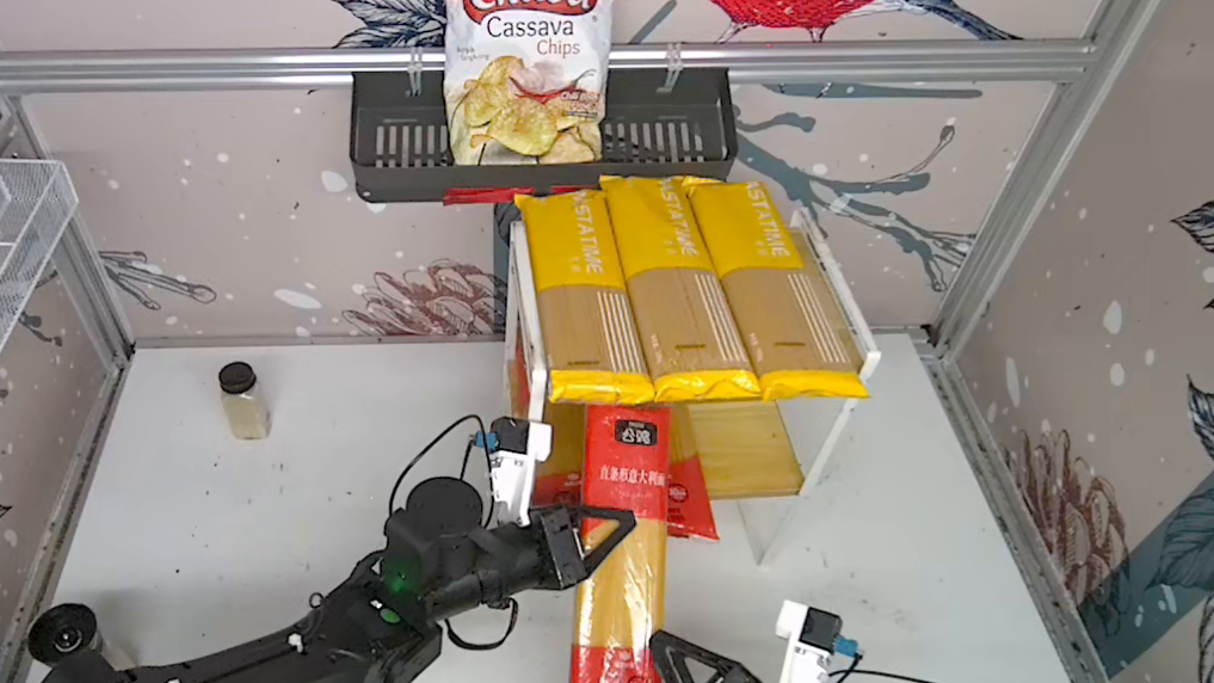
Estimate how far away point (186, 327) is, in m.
1.265
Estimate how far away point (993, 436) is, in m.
1.174
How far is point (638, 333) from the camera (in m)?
0.759
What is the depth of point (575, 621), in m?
0.736
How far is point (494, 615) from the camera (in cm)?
71.5
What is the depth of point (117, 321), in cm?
123.6
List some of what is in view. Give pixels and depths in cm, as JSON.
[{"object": "Chuba cassava chips bag", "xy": [513, 102], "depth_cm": 89.0}, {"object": "small spice jar black lid", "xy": [248, 413], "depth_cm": 108.9}]
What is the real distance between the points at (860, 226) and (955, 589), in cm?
48.0
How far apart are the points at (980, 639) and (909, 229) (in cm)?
53.3
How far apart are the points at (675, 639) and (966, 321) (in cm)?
79.0
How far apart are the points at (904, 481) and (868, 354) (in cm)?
42.4
